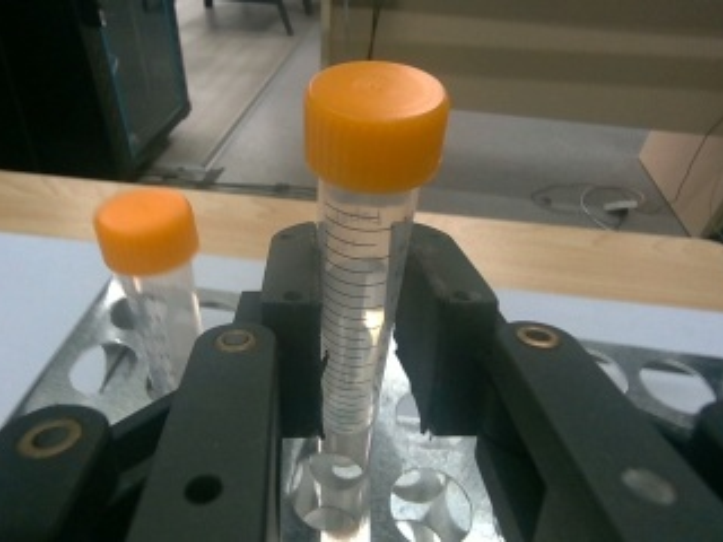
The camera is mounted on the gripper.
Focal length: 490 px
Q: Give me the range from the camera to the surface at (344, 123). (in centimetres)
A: roughly 6.1 centimetres
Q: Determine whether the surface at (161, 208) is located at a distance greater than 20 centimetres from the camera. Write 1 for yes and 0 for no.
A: 0
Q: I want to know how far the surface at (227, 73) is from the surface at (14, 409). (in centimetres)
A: roughly 261.7 centimetres
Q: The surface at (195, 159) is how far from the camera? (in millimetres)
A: roughly 1793 millimetres
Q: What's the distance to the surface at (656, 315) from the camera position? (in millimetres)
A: roughly 285 millimetres
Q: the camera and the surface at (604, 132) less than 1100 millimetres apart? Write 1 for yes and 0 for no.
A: 0
